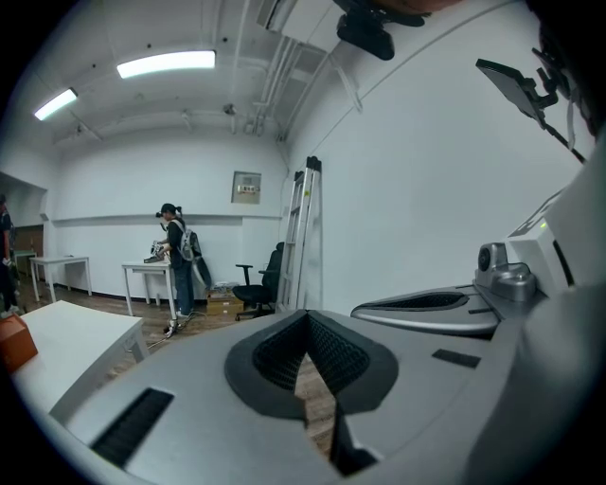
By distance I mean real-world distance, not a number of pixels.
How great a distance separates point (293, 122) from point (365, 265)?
248.6 cm

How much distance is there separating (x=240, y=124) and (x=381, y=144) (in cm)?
248.8

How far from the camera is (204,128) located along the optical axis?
1862 millimetres

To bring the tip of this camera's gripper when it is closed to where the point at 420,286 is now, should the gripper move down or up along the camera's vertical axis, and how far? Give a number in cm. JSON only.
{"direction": "down", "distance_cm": 18.1}

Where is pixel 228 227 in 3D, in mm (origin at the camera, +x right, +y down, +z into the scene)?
(-1299, -209, 2242)

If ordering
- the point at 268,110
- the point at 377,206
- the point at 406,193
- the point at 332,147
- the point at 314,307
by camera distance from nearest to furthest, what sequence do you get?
the point at 406,193 → the point at 377,206 → the point at 332,147 → the point at 314,307 → the point at 268,110

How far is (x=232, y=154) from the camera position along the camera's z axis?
6.966 ft

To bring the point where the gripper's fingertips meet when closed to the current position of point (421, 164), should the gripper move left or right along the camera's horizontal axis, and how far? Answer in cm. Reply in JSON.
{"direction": "right", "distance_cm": 58.1}

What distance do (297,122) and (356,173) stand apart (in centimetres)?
179.3

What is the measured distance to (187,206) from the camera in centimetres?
187.5

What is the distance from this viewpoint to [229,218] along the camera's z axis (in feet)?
7.371

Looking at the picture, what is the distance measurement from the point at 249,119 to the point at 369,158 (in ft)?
7.319

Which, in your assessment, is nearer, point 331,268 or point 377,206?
point 377,206

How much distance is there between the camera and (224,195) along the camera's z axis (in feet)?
6.952

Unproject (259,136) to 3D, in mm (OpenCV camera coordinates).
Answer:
(-864, -1953, 2294)

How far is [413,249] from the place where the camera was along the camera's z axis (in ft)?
2.098

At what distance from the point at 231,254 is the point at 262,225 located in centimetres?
72.6

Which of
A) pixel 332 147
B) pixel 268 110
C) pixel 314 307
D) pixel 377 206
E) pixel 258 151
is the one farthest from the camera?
pixel 258 151

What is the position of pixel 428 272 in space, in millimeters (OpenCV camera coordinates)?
(596, 157, 563)

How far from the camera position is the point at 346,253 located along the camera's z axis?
3.692 feet

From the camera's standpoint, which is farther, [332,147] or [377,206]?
[332,147]

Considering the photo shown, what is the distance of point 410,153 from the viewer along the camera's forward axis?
1.979 ft

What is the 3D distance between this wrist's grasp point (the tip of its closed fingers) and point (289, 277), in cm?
134.5

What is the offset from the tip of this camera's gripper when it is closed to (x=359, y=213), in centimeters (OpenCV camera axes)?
(37.9, -24.6, 88.1)

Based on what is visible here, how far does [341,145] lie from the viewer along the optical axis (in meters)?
1.121

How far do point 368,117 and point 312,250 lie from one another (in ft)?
4.363

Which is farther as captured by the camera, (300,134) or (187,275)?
(300,134)
